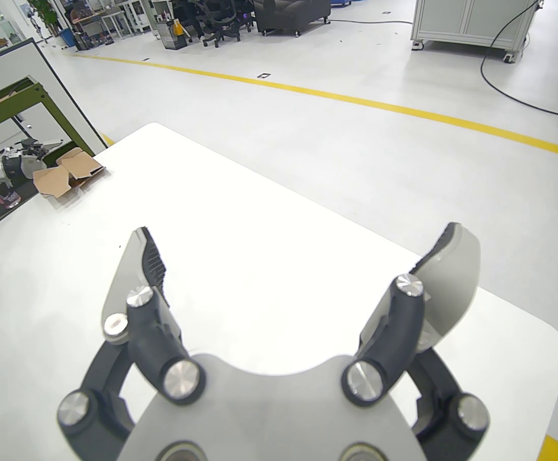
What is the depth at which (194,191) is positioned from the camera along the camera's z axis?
51.9cm

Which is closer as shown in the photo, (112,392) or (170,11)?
(112,392)

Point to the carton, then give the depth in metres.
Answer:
[68,172], 0.581 metres

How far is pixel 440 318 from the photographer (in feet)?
0.26

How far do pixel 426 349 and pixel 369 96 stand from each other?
7.101 ft

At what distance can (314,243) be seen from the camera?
392 millimetres

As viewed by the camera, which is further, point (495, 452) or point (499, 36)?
point (499, 36)

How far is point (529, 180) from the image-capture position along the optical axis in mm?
1095

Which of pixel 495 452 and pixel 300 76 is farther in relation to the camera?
pixel 300 76

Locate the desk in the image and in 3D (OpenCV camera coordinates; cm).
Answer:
[272,198], at (-1.3, -6.3, 46.7)

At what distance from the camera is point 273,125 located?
1.77 metres

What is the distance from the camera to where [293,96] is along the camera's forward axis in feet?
6.59

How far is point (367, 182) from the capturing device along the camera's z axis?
4.197 feet

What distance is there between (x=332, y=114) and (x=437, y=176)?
903 mm

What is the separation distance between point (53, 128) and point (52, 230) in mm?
1049

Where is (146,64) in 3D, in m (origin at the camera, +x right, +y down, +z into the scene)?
(-1.482, -1.833, 2.522)

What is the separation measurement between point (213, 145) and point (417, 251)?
58.03 inches

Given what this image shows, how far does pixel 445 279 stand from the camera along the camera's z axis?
0.08 metres

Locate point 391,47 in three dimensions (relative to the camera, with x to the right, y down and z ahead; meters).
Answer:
(1.219, -1.979, 2.366)
